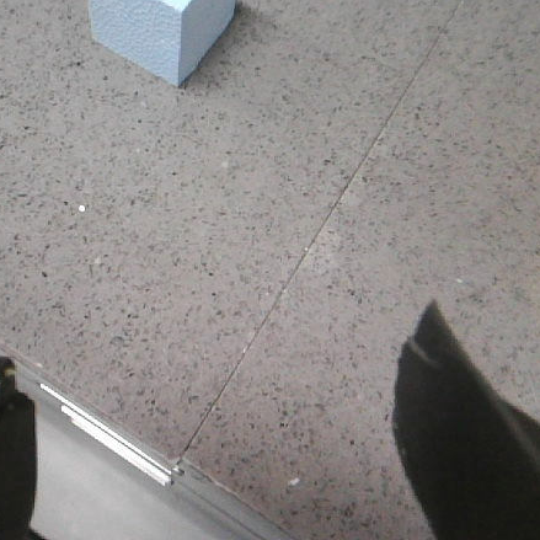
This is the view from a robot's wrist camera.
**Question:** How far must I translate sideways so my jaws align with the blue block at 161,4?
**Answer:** Left 0.9 inches.

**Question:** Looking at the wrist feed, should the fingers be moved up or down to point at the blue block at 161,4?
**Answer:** Up.

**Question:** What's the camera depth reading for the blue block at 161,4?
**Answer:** 11.6 inches.

